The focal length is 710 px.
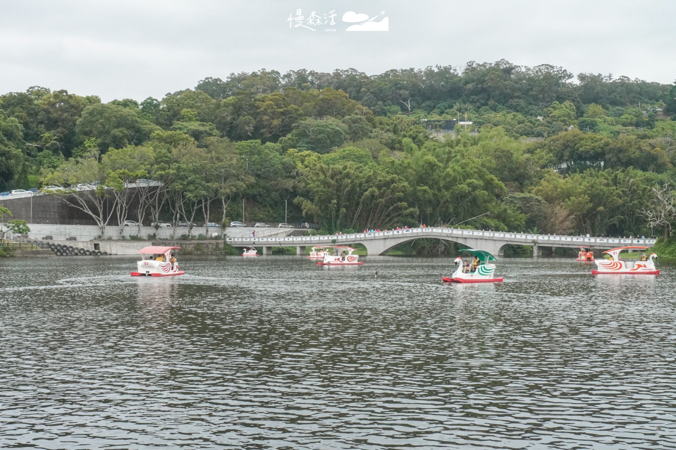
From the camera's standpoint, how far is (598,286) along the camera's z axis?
50031mm

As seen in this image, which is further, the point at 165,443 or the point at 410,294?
the point at 410,294

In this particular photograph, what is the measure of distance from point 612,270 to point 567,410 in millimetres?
50330

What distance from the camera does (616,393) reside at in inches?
737

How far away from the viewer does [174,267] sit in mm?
60438

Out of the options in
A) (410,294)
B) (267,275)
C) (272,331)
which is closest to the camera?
(272,331)

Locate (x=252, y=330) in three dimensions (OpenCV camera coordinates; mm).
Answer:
(-3465, 4282, 29000)

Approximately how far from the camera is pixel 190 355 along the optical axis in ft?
77.4

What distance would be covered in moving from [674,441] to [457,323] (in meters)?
16.4

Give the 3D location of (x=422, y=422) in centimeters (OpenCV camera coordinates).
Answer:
(193, 449, 1622)

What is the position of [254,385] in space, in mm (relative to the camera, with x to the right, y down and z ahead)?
(-2271, 4402, 19484)

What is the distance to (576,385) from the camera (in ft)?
64.1

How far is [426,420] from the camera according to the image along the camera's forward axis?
16344 millimetres

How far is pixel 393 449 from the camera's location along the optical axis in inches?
568

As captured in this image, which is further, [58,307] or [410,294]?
[410,294]

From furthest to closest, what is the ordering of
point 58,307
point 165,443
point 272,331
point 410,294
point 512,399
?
point 410,294, point 58,307, point 272,331, point 512,399, point 165,443

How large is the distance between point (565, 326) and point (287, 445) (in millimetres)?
18844

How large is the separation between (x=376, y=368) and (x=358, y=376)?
125cm

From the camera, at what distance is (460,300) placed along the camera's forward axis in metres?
40.6

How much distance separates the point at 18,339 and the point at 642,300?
3253 centimetres

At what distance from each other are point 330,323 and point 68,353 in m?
11.0

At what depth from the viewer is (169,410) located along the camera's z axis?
1720cm

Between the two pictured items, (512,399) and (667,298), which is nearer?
(512,399)
